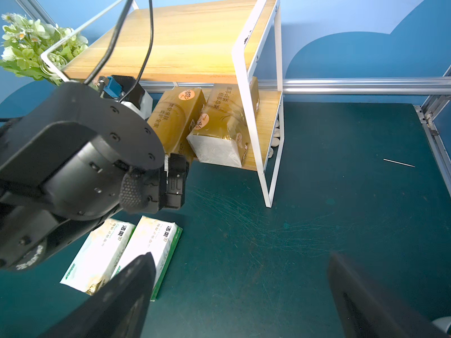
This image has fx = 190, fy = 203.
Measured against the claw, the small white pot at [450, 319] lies right.
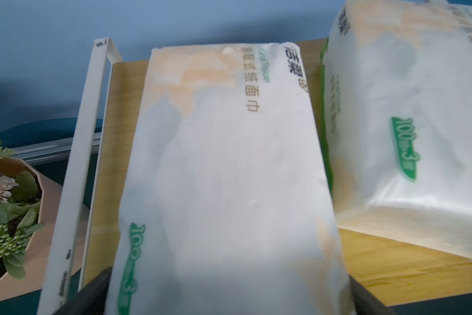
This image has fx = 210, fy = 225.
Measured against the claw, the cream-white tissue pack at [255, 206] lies right.
